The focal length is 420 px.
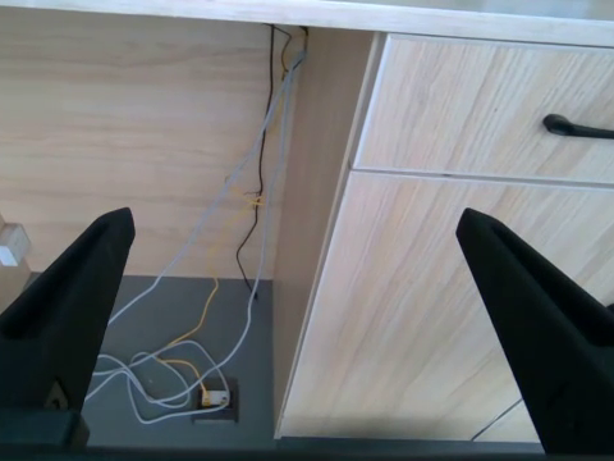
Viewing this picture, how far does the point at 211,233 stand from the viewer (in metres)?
1.155

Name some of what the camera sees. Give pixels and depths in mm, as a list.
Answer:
- cabinet (435, 256): 505 mm

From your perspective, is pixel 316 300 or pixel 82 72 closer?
pixel 316 300

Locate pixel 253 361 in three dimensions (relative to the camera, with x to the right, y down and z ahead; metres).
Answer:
(-0.140, 0.348, 1.125)

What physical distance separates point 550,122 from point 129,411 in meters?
1.035

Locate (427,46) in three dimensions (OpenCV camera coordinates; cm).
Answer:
(8.8, -13.4, 32.7)

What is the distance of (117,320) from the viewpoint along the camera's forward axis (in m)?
1.155

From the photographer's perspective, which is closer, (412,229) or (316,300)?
(412,229)

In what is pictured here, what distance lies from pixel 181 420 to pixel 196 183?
1.877 ft

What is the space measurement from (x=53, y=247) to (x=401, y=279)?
104.2 cm

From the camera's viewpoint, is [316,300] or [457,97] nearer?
[457,97]

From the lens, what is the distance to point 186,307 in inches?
47.11

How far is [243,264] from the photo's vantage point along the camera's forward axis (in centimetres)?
125.2

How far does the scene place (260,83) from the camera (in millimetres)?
870

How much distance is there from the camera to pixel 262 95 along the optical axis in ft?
2.904

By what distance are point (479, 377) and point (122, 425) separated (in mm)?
795

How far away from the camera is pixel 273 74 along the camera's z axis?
843 mm

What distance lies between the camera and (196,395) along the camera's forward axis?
1.050 m
